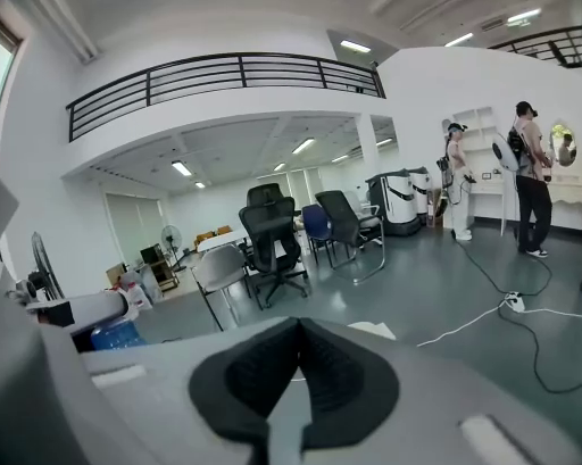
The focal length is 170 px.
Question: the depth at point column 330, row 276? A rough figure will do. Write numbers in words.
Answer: seven feet

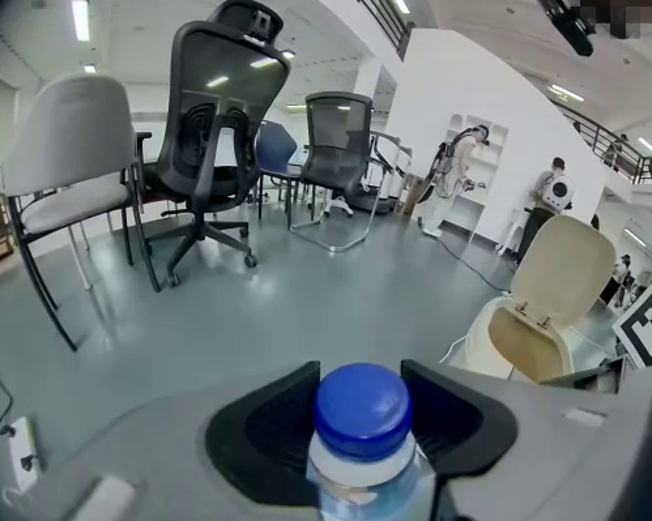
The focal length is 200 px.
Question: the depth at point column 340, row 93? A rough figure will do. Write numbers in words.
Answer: three feet

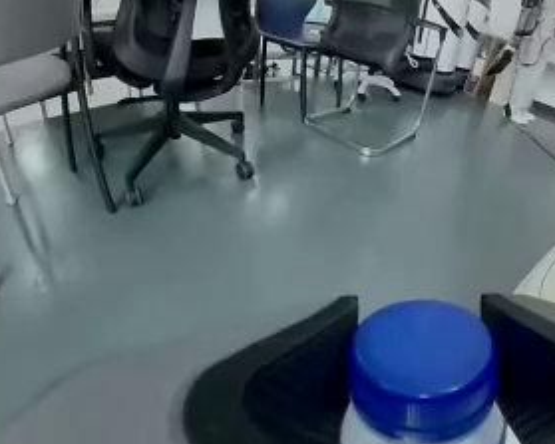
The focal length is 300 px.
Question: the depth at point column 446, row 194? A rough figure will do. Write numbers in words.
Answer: four feet

